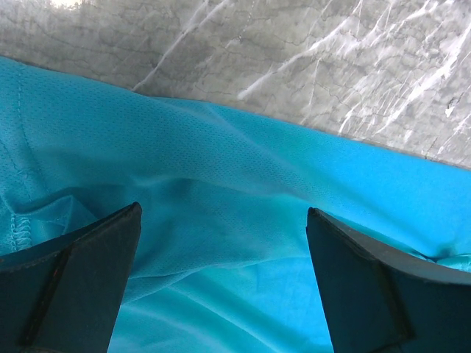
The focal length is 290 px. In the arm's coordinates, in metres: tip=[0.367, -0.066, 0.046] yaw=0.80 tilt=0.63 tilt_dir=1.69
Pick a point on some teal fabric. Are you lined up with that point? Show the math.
Teal fabric: at (226, 180)
Spot straight below the gripper: (205, 191)
Error right in the picture ≈ 0.011 m
Error up in the picture ≈ 0.007 m
Picture right, in the arm's axes = (cos(yaw), sin(yaw)) = (cos(0.80), sin(0.80)) = (0.697, 0.717)
Picture up, in the arm's axes = (-sin(yaw), cos(yaw)) = (-0.717, 0.697)
Move = error right × picture right + error up × picture up = 0.011 × (0.697, 0.717) + 0.007 × (-0.717, 0.697) = (0.003, 0.013) m
Target = tip + move = (0.367, -0.066) + (0.003, 0.013) = (0.370, -0.053) m
Length of the move = √(0.003² + 0.013²) = 0.013 m
Lined up (within 0.02 m)? 0.013 < 0.02, so yes
